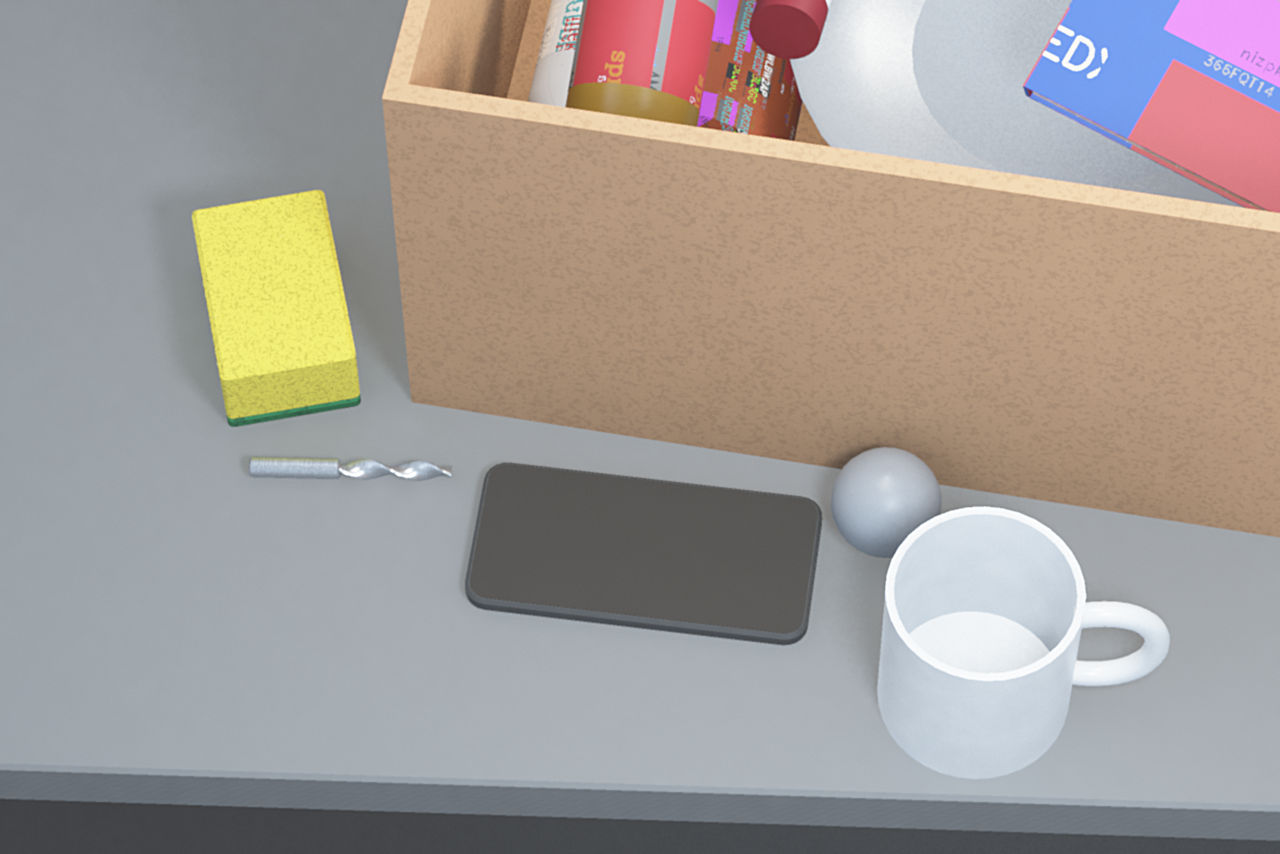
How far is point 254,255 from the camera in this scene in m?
1.846

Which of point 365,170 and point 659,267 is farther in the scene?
point 365,170

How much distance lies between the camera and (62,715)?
1.774 metres

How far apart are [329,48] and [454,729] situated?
1.161 ft

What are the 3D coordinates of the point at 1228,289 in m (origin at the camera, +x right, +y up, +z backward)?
(0.228, 0.053, -1.669)

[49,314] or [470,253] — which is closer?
[470,253]

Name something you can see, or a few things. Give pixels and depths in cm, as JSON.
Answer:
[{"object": "sponge", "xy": [276, 308], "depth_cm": 183.1}, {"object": "phone", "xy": [644, 553], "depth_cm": 180.4}]

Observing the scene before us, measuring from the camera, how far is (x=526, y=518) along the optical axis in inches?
71.38

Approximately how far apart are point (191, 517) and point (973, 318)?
0.349 meters

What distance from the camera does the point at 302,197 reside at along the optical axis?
1.861m

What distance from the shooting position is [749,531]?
1.809m

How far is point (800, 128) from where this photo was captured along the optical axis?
1.925 meters

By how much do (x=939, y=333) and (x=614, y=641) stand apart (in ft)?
0.627

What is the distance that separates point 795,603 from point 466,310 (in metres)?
0.183

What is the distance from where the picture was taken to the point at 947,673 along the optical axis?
1.688 meters

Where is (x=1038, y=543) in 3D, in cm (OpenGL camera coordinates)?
(16.0, -4.7, -172.9)

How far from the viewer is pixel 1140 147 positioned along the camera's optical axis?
175.7 cm
